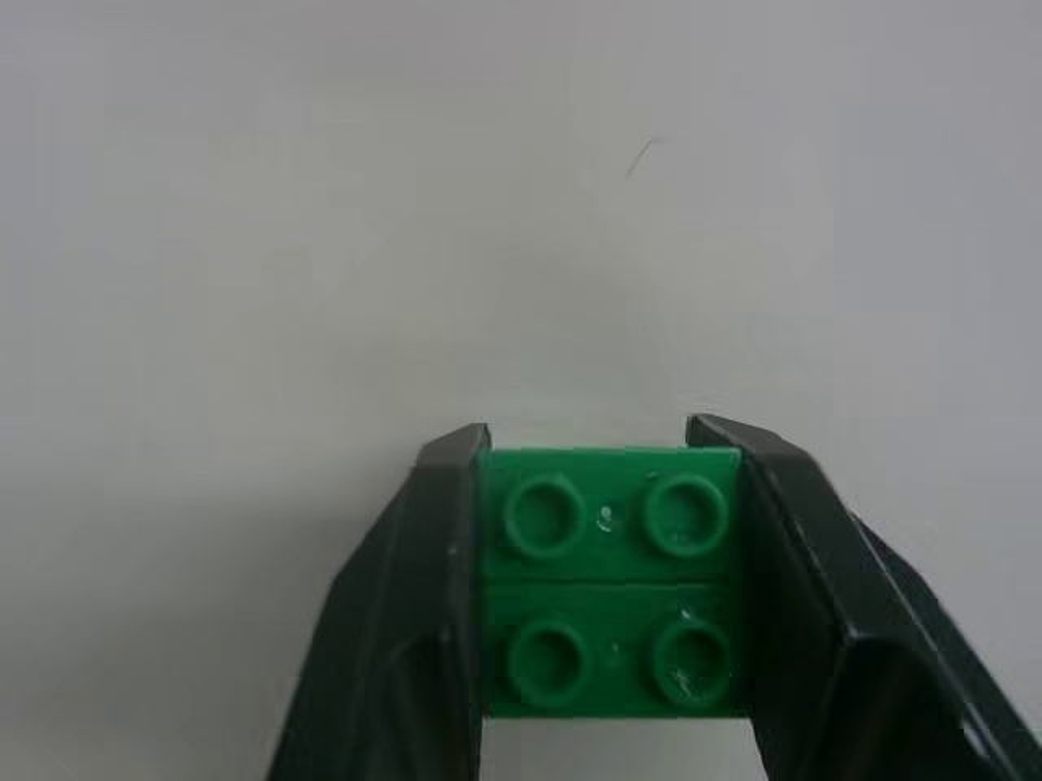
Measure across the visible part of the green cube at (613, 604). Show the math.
Physical size ≈ 3.0 cm
Edge pixels: (613, 449), (613, 718)
Size in the image = 718 − 449 = 269 px
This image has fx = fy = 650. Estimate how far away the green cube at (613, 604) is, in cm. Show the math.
Depth = focal length × physical size / size in the image = 650 × 3.0 / 269 = 7.2 cm
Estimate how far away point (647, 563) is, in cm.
7.4
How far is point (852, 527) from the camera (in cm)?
6.4
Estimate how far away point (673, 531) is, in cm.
7.5
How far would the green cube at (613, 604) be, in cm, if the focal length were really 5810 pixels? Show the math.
Depth = focal length × physical size / size in the image = 5810 × 3.0 / 269 = 64.8 cm
